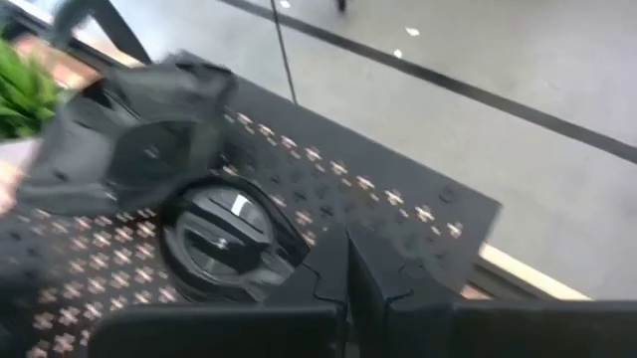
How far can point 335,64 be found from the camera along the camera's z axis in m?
1.505

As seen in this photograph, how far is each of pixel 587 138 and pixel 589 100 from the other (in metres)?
0.200

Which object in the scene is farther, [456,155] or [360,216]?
[456,155]

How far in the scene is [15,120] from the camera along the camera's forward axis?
26.2cm

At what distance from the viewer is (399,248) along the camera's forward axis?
146 millimetres

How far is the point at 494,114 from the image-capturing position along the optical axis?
1.298m

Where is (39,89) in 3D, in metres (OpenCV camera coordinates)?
(-0.230, -0.076, 0.267)

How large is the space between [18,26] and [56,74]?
4.66 inches

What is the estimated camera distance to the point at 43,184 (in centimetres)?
14.6

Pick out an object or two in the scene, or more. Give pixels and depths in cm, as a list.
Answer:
- round plate [221, 237]: 15.0 cm

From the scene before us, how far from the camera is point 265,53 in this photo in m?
1.568

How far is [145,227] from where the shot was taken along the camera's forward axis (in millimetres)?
162

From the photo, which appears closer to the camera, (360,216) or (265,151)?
(360,216)

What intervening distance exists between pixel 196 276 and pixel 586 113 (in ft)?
5.348

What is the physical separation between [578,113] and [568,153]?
0.214m

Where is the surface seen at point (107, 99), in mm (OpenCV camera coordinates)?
(-101, -39, 155)

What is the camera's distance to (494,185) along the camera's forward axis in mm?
1155

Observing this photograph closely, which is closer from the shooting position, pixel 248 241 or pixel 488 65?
pixel 248 241
